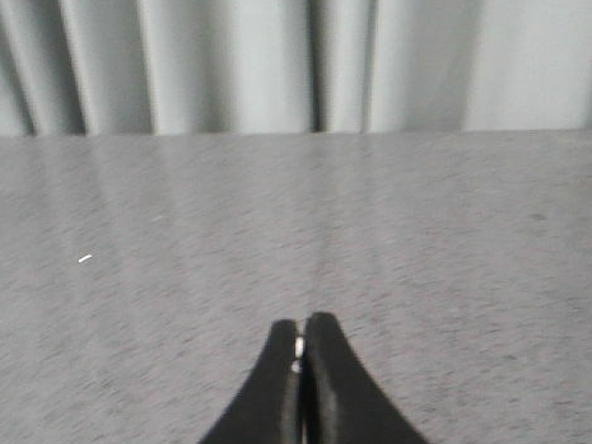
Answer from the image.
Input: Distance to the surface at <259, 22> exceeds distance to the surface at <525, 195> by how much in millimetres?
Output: 104
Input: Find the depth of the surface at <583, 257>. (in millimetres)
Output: 456
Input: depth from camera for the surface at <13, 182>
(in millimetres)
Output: 640
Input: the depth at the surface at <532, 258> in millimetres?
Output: 459
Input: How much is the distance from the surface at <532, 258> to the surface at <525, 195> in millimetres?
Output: 102
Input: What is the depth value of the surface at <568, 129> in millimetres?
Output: 662
